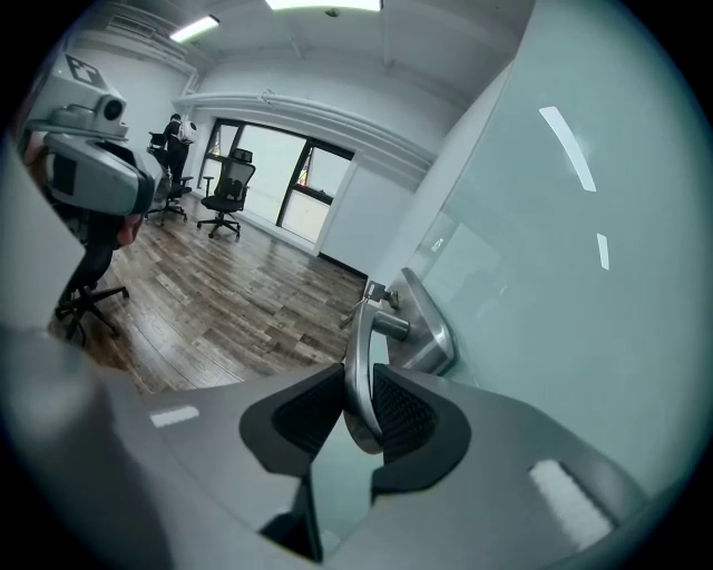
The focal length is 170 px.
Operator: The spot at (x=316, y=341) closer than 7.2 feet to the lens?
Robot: Yep.
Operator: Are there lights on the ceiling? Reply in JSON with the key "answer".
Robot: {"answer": "yes"}
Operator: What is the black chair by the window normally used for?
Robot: It is normally used for sitting on, such as at a desk.
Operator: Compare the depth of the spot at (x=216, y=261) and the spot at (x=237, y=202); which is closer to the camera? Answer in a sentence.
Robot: It's the spot at (x=216, y=261).
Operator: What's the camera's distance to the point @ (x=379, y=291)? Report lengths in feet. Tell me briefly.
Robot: Maybe 0.6 feet.
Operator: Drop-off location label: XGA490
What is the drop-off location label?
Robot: The drop-off location label is XGA490.
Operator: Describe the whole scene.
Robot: A gripper with black jaws is closed around a metal door handle on a pale, glossy door. Beyond it is a bright room with white walls, a wood-look floor, office chairs and windows. Another gripper-like device is visible on the left.
